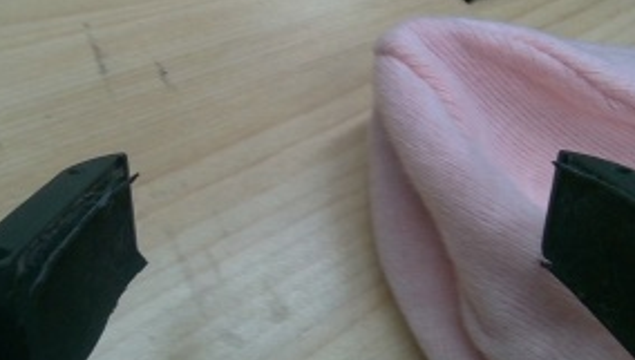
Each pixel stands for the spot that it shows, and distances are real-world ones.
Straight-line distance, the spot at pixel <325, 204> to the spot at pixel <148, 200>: 0.061 m.
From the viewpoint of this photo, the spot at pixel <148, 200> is 0.163 m away.
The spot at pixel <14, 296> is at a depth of 0.059 m.
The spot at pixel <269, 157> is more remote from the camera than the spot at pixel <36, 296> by 0.113 m.
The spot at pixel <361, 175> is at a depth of 0.178 m.
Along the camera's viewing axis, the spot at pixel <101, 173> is 0.083 m out.
